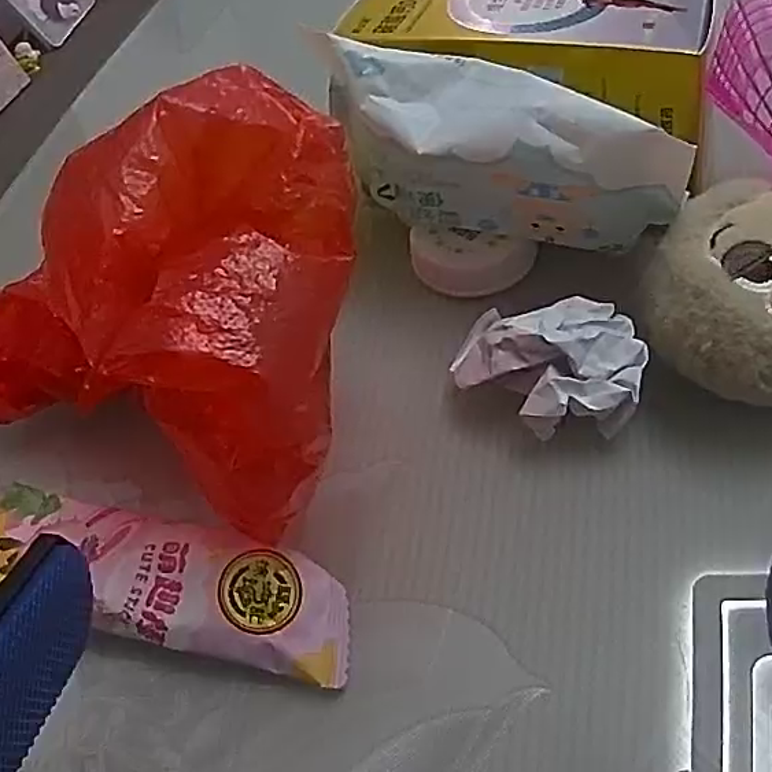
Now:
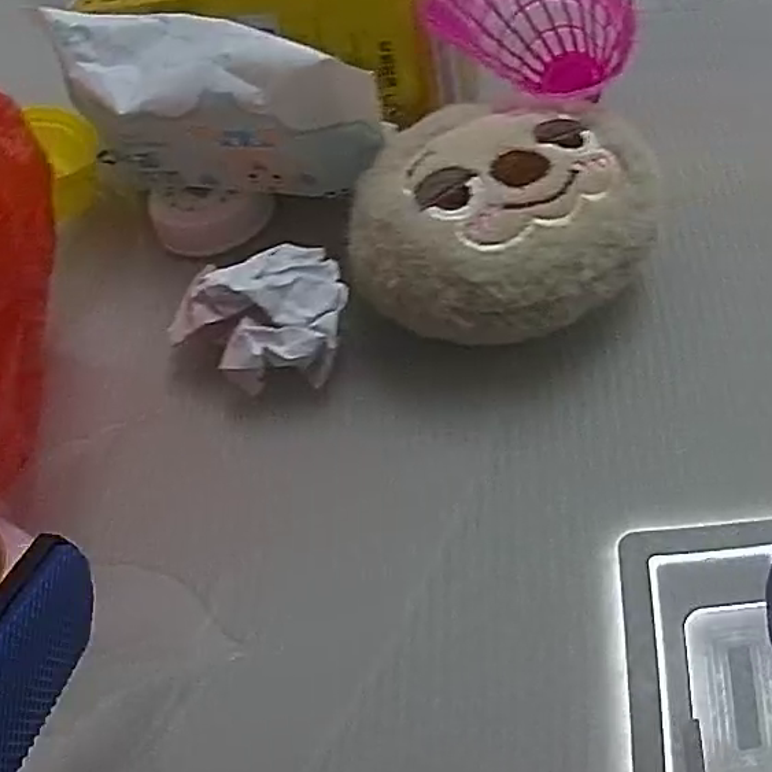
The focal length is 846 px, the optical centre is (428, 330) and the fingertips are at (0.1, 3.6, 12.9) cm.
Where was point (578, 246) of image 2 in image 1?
out of view
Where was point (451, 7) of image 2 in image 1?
[723, 80]
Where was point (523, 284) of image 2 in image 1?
out of view
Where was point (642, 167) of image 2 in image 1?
out of view
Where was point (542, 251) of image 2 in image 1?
out of view
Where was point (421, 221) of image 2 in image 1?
[734, 291]
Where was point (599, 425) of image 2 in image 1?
out of view
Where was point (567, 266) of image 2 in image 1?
out of view
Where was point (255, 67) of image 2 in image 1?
[571, 125]
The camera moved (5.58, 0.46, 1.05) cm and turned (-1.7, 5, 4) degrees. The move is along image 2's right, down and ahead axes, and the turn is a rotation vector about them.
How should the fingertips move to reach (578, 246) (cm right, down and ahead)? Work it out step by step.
In image 1: out of view, so can't triangulate
Depth ≈ 18.1 cm
Right of the camera = (x − centre x) × depth ÷ focal length = (578 − 428) × 18.1 ÷ 846 = 3.2 cm
Down from the camera = (y − centre y) × depth ÷ focal length = (246 − 330) × 18.1 ÷ 846 = -1.8 cm
From the fingertips = (right, down, depth) − fingertips = (3.2, -1.8, 18.1) − (0.1, 3.6, 12.9) = (3.1, -5.4, 5.2) cm
Between the fingers? no
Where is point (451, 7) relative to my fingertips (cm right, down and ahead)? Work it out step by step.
In image 1: (723, 80)
Lens distortion: too large to triangulate
Depth ≈ 21.6 cm
Right of the camera ≈ 0.6 cm
Down from the camera ≈ -8.7 cm
From the fingertips = (right, down, depth) − fingertips = (0.6, -8.7, 21.6) − (0.1, 3.6, 12.9) = (0.5, -12.3, 8.7) cm
Between the fingers? no
